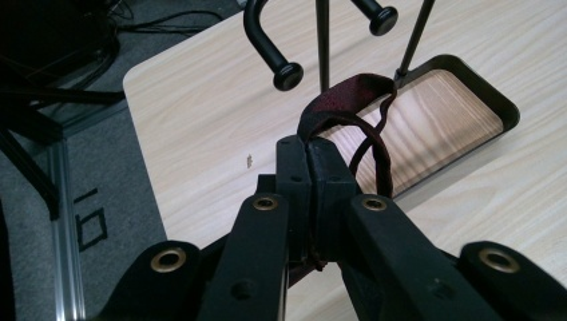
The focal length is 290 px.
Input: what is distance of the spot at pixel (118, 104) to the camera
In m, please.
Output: 1.241 metres
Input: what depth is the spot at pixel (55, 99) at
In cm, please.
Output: 112.7 centimetres
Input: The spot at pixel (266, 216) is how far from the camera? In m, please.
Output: 0.072 metres
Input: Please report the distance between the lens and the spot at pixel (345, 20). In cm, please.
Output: 37.2 centimetres
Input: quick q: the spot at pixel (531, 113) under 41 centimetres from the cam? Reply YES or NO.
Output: YES
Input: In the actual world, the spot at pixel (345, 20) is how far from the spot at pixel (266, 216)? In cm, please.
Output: 36.7 centimetres
